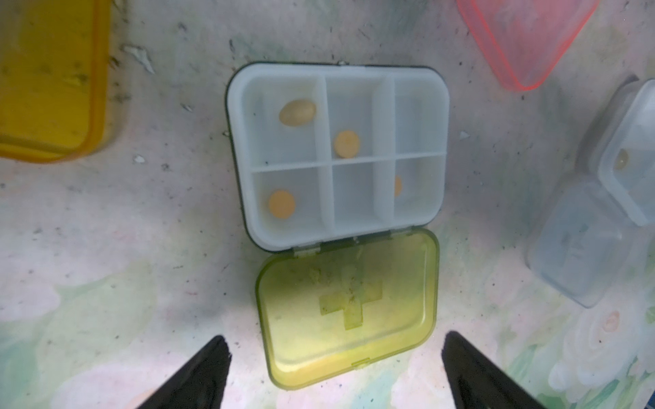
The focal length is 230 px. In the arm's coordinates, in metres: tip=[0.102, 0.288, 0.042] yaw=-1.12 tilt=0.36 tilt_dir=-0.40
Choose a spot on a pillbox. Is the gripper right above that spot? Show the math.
Pillbox: pixel (339, 152)
Going straight down, the gripper lands at: (316, 299)
Offset right in the picture ≈ 0.010 m
Offset up in the picture ≈ 0.071 m
Picture right, in the arm's axes = (cos(yaw), sin(yaw)) = (cos(-1.12), sin(-1.12)) = (0.436, -0.900)
Picture up, in the arm's axes = (-sin(yaw), cos(yaw)) = (0.900, 0.436)
Move = offset right * picture right + offset up * picture up = 0.010 * (0.436, -0.900) + 0.071 * (0.900, 0.436) = (0.068, 0.022) m
Target = tip + move = (0.102, 0.288) + (0.068, 0.022) = (0.170, 0.310) m
Length of the move = sqrt(0.068^2 + 0.022^2) = 0.071 m
Lined up (within 0.02 m)? 0.071 >= 0.02, so no
